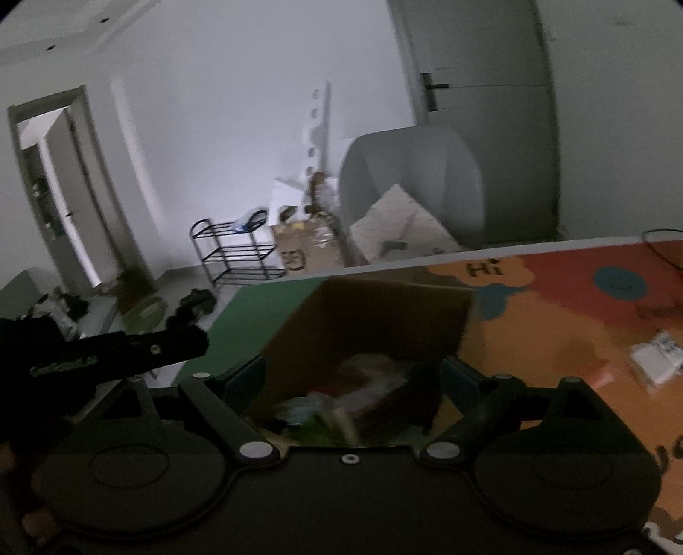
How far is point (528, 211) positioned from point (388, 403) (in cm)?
198.5

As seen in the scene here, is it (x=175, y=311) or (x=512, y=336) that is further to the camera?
(x=175, y=311)

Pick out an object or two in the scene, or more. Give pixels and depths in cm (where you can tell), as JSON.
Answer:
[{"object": "small white packet", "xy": [658, 359]}, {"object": "open cardboard box", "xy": [367, 325], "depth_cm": 32.8}, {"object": "tabletop", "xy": [555, 342], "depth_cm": 30.4}, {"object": "snacks", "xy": [342, 401], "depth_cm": 23.6}]

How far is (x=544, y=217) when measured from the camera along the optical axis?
1.783 m

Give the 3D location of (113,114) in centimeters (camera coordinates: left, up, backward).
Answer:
(197.4, 139.0, -181.2)

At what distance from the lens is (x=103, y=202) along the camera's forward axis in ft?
6.678

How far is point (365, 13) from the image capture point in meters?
1.327

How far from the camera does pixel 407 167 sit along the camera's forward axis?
1.015 m

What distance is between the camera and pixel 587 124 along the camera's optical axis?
1090 mm

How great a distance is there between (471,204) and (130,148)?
101.41 inches

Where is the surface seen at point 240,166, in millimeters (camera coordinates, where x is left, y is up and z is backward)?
(744, 773, -1949)

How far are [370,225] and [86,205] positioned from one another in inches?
106.46

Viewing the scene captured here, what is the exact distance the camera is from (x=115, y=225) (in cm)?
213.9

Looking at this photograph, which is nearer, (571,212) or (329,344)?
(329,344)

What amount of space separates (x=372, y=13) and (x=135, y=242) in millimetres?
2459

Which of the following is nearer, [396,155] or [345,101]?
[396,155]

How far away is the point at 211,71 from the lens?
5.316ft

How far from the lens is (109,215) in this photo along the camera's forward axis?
2.091 m
